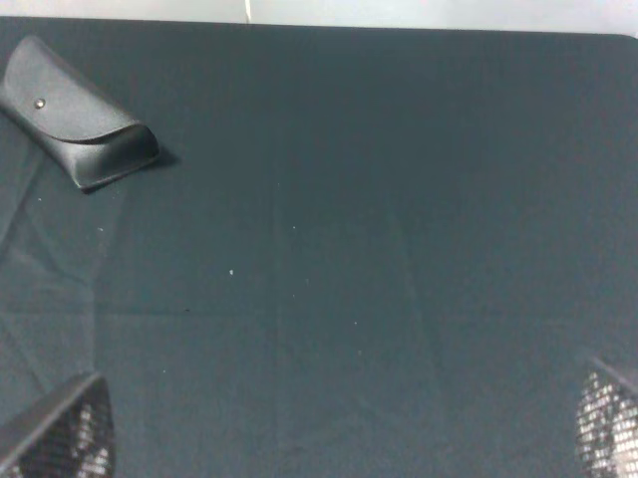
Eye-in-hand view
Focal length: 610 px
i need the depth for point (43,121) approx. 19.8 in
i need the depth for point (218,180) approx. 19.8 in
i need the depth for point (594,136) approx. 21.8 in
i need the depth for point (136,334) approx. 16.1 in
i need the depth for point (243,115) approx. 22.0 in
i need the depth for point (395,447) approx. 14.4 in
